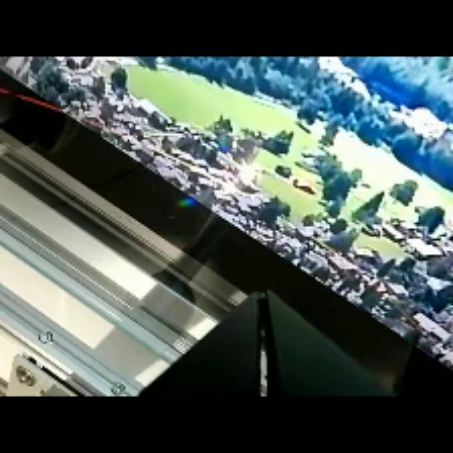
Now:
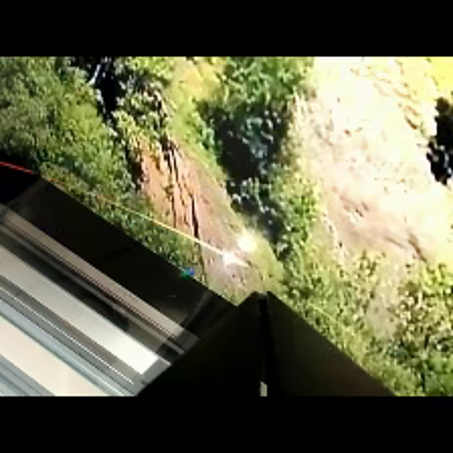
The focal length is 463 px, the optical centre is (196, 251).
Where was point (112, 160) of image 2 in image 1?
moved
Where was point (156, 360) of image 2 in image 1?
[155, 286]
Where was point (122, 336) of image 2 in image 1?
[120, 261]
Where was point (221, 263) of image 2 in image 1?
[225, 187]
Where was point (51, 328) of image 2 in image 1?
[48, 254]
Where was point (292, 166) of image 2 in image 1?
moved
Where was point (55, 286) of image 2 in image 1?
[51, 210]
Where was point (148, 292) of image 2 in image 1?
[149, 216]
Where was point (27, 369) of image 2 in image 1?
[23, 294]
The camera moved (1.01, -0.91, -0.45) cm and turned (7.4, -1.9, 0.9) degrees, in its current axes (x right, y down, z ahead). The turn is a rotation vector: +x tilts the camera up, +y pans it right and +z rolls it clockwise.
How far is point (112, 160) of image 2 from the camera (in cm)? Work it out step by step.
Match in image 1: it moved, so can't triangulate
Estimated depth ≈ 25.2 cm
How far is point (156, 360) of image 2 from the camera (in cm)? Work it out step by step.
Match in image 1: (155, 286)
Lens distortion: small
With the camera's turn undone = (155, 286) rotated by (-7.4, 1.9, -0.9) degrees = (171, 347)
Shift in x = 171 − 156 = 15 px
Pixels from centre = 171 − 196 = -25 px
Depth = (focal length × move right − pixels from centre × move ahead) / shift = (463 × 1.01 − (-25) × (-0.45)) / 15 = (467.63 − 11.25) / 15 = 456.38 / 15 = 30.4 cm
